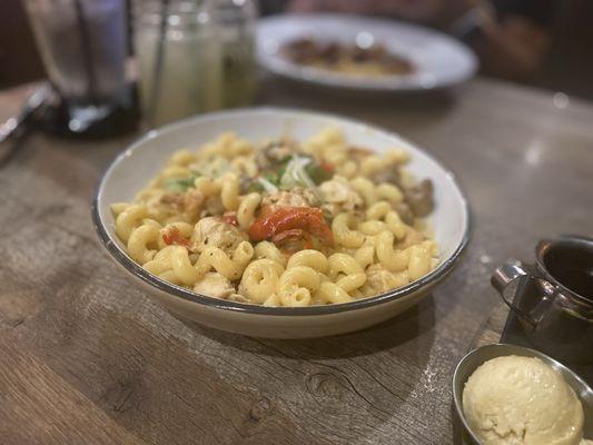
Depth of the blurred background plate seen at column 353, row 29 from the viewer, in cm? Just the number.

101

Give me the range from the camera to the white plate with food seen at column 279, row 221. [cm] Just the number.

51

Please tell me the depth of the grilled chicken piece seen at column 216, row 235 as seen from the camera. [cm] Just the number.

51

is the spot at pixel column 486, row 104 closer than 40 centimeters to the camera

no

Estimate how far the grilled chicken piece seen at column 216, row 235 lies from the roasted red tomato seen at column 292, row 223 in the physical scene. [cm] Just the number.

5

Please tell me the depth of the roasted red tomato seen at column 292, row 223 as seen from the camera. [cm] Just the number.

51

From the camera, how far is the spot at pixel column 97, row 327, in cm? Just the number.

50

